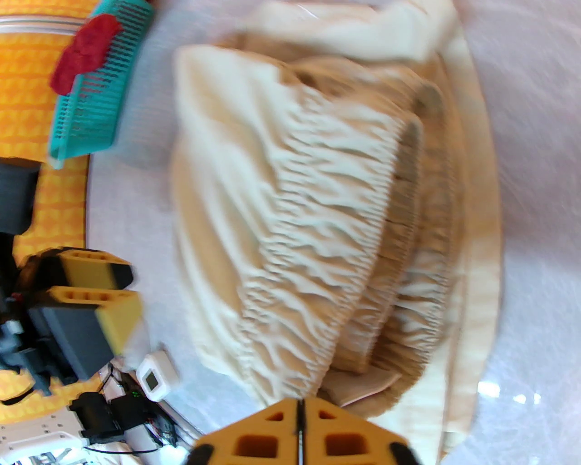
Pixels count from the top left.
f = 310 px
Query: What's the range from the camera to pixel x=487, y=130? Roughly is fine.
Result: Close to 0.13 m.
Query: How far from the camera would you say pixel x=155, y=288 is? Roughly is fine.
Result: That's 0.34 m.
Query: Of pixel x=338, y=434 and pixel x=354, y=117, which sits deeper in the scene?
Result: Probably pixel x=354, y=117.
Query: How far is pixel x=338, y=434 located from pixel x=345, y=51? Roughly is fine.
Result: They're about 0.21 m apart.
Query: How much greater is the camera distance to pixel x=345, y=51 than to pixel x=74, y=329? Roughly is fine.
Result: Pixel x=345, y=51 is farther by 0.03 m.
